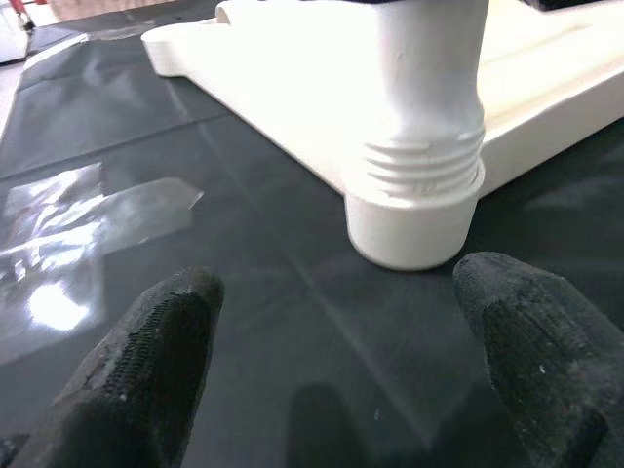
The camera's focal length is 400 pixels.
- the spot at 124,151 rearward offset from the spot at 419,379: 6.4 inches.
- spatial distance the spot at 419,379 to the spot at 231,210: 5.5 inches.
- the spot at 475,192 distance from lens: 6.0 inches.
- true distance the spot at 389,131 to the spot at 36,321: 6.9 inches.
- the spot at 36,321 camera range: 7.0 inches.
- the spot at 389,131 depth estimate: 5.4 inches.
